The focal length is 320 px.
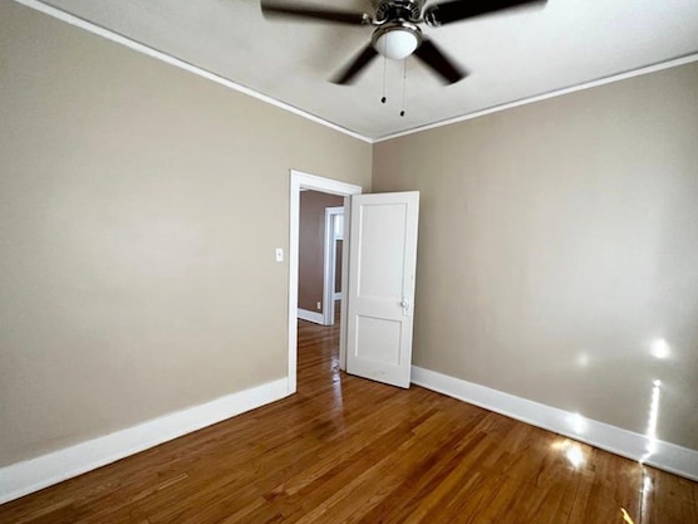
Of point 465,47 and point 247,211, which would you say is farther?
point 247,211

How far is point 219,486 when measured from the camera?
183 centimetres

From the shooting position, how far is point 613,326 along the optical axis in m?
2.25

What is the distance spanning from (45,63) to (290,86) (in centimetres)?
146

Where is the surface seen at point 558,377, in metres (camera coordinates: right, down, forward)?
(1.66, 0.92, 2.48)

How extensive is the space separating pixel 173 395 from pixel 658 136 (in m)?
3.78

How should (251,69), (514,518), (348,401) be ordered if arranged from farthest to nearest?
1. (348,401)
2. (251,69)
3. (514,518)

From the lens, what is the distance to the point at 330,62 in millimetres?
2188

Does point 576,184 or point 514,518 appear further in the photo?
point 576,184

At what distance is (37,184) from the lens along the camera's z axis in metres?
1.75

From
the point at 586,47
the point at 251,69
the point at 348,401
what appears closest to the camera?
the point at 586,47

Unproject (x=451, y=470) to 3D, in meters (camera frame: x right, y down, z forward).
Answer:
(0.66, 1.36, 2.01)

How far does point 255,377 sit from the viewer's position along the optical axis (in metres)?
2.76

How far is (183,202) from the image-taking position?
7.48 feet

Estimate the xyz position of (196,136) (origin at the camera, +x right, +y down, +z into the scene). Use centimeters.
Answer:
(-111, -91, 233)

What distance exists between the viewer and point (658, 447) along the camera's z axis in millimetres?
2082

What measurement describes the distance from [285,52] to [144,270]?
1721mm

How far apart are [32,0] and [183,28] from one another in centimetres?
73

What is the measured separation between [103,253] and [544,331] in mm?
3225

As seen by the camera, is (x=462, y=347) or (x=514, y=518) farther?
(x=462, y=347)

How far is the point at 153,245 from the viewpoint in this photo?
2.15 meters

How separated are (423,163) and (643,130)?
167 cm

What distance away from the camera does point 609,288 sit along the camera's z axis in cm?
227
